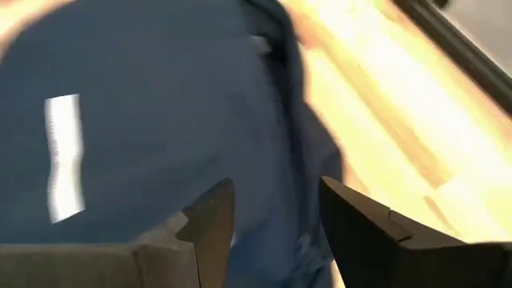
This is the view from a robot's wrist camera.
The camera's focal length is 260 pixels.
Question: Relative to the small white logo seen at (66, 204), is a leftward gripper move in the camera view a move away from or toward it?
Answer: toward

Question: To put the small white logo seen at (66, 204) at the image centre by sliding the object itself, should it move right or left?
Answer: right

